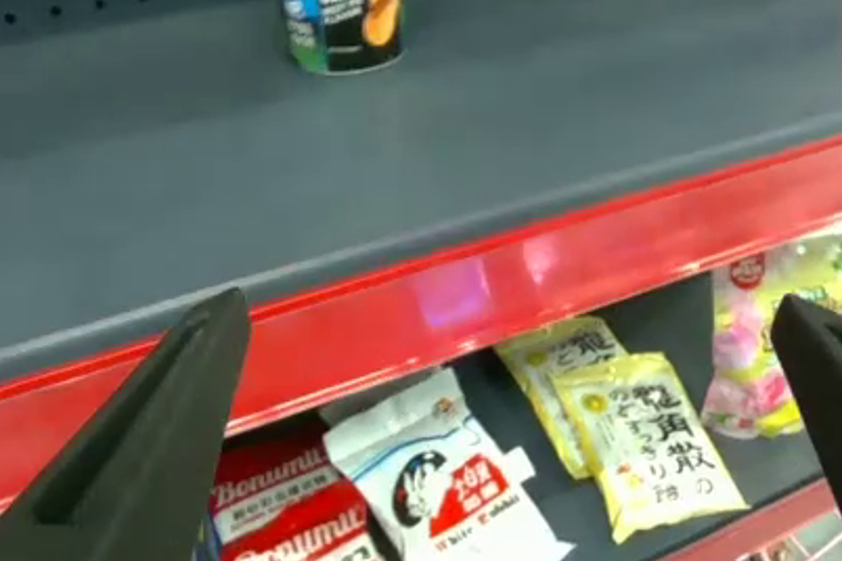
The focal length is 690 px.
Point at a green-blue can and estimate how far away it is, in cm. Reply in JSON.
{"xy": [344, 9], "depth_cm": 33.7}
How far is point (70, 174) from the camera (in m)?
0.303
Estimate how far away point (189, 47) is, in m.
0.401
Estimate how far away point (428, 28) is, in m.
0.404
